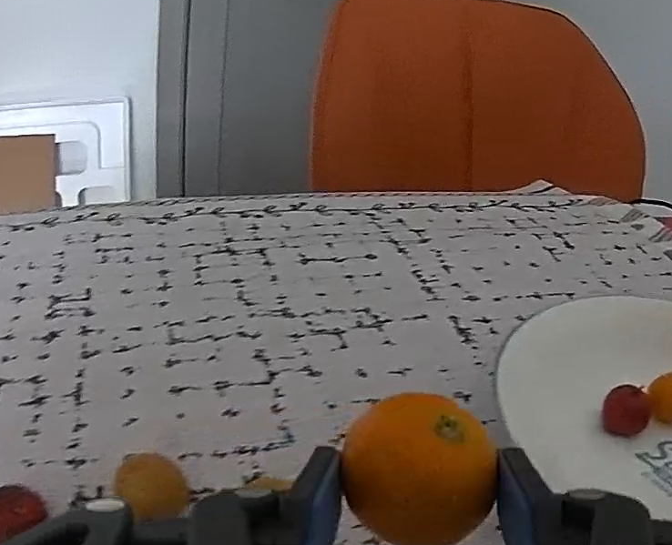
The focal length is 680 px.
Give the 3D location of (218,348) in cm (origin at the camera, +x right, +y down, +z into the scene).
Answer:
(-5.8, 3.7, 33.1)

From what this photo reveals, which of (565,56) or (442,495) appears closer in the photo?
(442,495)

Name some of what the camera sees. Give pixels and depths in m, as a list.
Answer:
- white plate [612,351]: 0.323 m
- small kumquat-like fruit [671,396]: 0.290 m
- whole orange [420,469]: 0.133 m
- patterned tablecloth [65,315]: 0.354 m
- small red fruit [626,410]: 0.282 m
- orange chair [476,95]: 0.837 m

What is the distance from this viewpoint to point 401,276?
420mm

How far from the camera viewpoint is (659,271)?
18.17 inches

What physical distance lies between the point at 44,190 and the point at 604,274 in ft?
4.81

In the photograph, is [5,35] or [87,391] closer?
[87,391]

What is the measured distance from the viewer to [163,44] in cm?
155.6

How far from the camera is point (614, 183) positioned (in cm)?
83.1

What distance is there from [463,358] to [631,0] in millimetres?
1180

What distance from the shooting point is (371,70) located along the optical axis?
0.73 m

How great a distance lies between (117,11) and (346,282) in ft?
4.49

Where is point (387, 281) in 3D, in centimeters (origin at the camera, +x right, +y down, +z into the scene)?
(3.1, 0.5, 41.3)

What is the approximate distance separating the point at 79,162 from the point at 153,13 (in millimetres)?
409

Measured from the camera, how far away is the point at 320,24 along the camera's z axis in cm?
164.0

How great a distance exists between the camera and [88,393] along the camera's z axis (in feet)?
0.96

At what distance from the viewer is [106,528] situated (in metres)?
0.09

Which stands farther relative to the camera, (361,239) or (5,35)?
(5,35)
